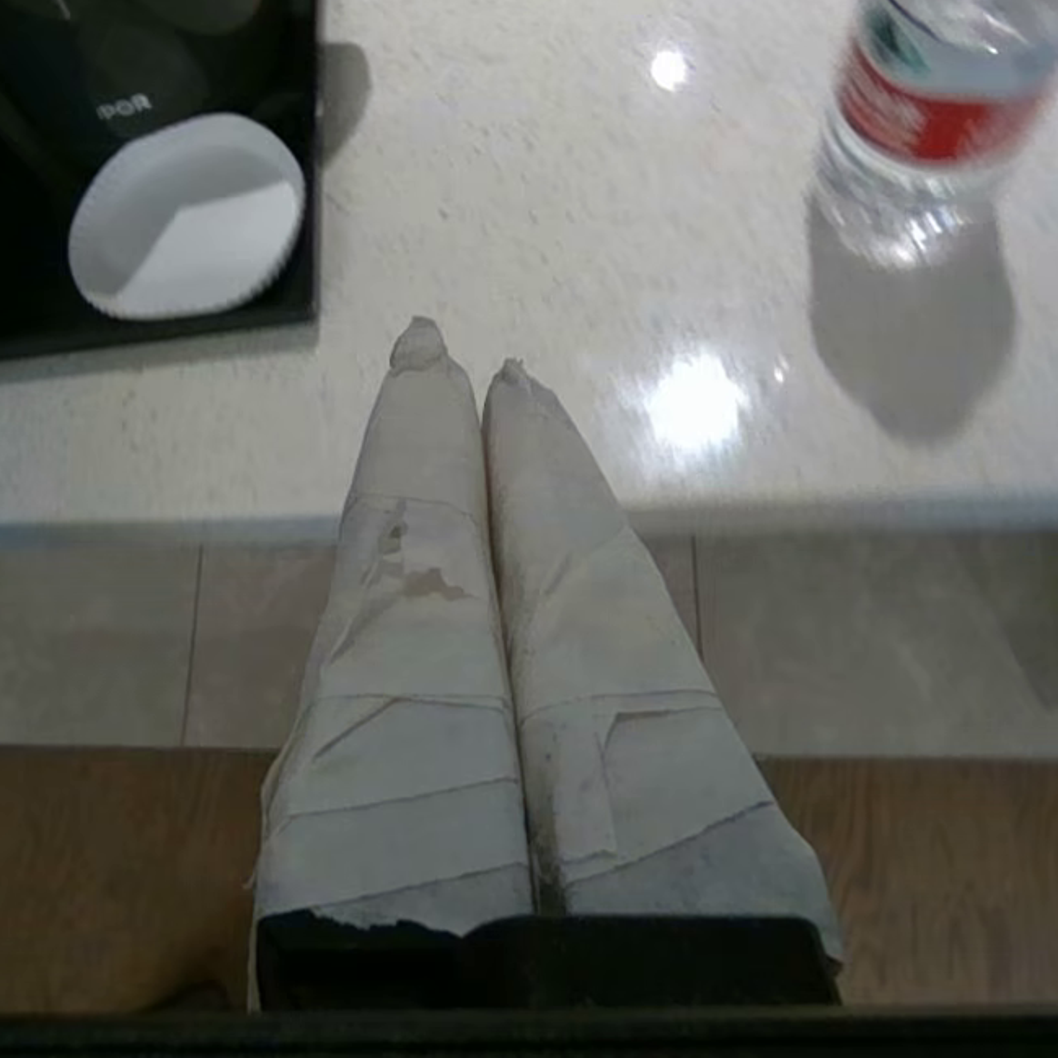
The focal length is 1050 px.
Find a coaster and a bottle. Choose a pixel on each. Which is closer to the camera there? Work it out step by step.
Coaster: pixel (188, 216), depth ≈ 44.9 cm
Bottle: pixel (946, 66), depth ≈ 28.6 cm
Compare the depths: 28.6 < 44.9
Closer: bottle
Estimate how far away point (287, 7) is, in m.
0.466
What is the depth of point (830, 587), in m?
1.186
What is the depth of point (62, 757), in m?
1.324
